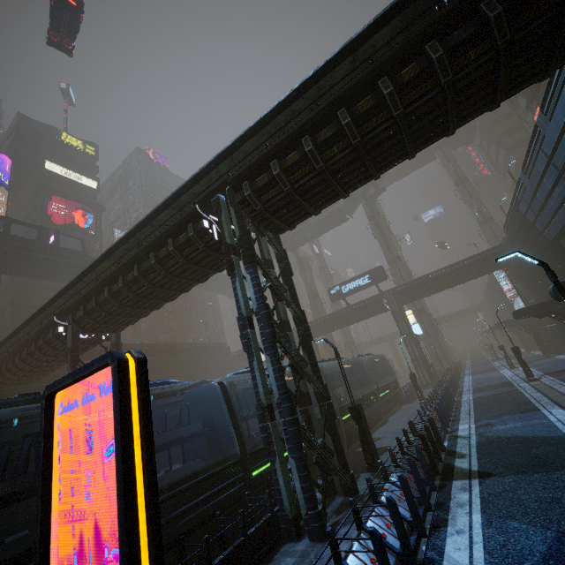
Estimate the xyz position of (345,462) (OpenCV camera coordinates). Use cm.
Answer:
(221, 629, 989)

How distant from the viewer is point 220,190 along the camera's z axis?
11.9 metres

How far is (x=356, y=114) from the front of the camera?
28.1ft

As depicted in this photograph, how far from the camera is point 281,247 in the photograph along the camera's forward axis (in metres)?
13.0

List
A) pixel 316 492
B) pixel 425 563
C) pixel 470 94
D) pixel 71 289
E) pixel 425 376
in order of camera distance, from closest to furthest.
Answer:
pixel 425 563 < pixel 470 94 < pixel 316 492 < pixel 71 289 < pixel 425 376

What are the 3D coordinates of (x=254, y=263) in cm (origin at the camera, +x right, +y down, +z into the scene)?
(-102, -70, 1037)

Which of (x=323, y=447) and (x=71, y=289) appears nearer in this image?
(x=323, y=447)

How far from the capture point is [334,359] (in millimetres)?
21438

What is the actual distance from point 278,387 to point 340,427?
9104 mm

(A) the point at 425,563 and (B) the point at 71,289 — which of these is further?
(B) the point at 71,289

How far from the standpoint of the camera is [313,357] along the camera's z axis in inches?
441

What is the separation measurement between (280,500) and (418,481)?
3883 mm

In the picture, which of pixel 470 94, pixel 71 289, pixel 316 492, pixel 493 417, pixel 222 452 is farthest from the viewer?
pixel 71 289

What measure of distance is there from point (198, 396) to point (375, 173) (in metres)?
10.6

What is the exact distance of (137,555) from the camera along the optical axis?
309cm

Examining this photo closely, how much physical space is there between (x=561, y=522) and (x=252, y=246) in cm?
1033

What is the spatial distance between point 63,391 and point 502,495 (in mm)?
10344

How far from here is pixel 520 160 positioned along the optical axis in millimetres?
48062

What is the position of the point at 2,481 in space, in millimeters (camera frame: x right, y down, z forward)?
(-5155, 3661, 5195)

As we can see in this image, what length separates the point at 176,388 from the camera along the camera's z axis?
3603 centimetres

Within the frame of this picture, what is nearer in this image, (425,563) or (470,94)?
(425,563)

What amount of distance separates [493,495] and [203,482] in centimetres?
773

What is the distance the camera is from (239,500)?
8.77 metres
